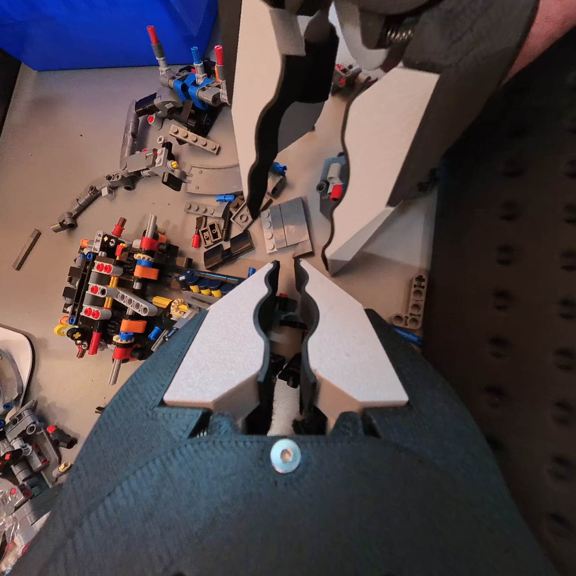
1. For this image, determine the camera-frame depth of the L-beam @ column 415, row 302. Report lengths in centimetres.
It's about 13.3 centimetres away.
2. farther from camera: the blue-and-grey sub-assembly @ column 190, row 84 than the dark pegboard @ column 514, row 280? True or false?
True.
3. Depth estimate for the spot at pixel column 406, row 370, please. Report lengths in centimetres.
7.1 centimetres.
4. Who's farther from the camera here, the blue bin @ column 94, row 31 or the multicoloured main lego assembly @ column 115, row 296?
The blue bin.
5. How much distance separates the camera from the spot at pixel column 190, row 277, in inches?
5.8 inches or so.
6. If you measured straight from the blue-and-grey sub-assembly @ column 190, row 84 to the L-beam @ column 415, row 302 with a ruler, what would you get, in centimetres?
About 23.0 centimetres.
